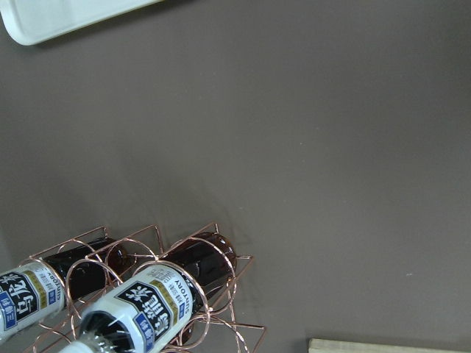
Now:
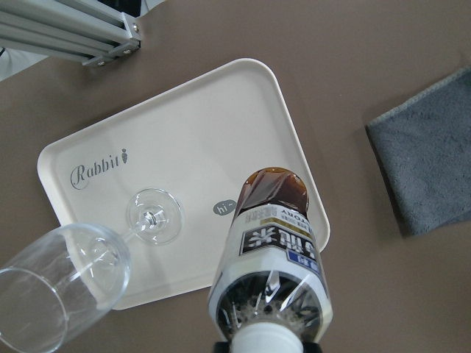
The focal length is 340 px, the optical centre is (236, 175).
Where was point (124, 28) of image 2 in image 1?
out of view
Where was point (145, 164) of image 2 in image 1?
out of view
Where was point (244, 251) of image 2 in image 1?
moved
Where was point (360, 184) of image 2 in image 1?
out of view
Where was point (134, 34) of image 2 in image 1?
out of view
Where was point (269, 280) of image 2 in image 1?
moved
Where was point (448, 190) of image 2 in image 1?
out of view
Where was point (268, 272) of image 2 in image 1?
moved
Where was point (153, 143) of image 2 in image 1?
out of view
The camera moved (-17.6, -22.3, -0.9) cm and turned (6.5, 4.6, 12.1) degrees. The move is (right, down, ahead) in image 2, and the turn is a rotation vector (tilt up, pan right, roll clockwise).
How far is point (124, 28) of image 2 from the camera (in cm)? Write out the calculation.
Match in image 1: out of view, so can't triangulate
Depth ~ 34.9 cm
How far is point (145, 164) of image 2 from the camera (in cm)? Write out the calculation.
Match in image 1: out of view, so can't triangulate
Depth ~ 39.6 cm
